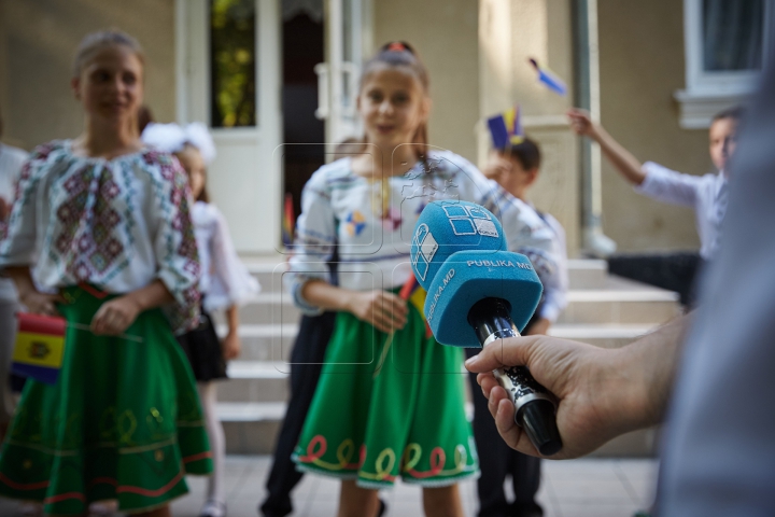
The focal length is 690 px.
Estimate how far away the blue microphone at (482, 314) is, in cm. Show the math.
Edge pixels: (474, 203), (541, 453)
True size parallel to the image plane ≈ 25.4 cm
Size in the image = √((541 − 474)² + (453 − 203)²) = 259 px
Distance from the camera = focal length × true size ÷ size in the image = 690 × 25.4 ÷ 259 = 67.7 cm
